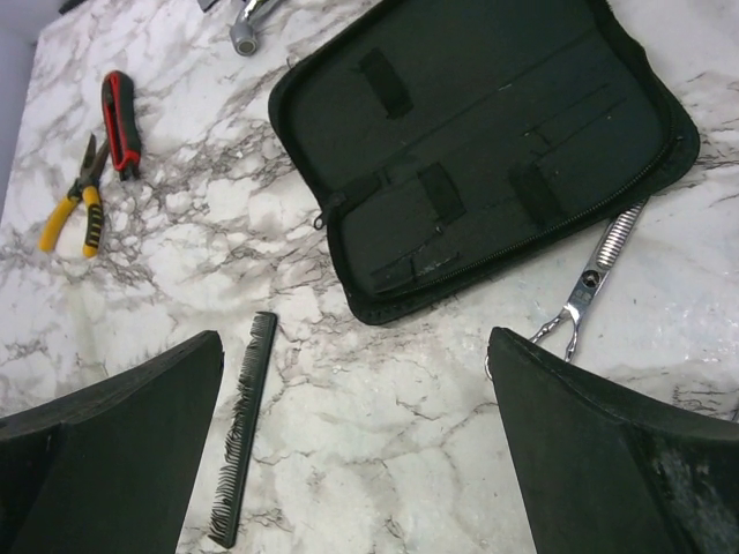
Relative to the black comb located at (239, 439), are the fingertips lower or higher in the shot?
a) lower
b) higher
b
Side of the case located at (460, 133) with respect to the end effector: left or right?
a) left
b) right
b
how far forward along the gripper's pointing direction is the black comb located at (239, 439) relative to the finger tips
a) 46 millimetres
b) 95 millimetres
a
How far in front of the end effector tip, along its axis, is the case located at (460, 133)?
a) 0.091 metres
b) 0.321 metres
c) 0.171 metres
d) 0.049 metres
c
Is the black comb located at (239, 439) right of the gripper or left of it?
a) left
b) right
a
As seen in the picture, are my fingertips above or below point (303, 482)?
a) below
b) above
b
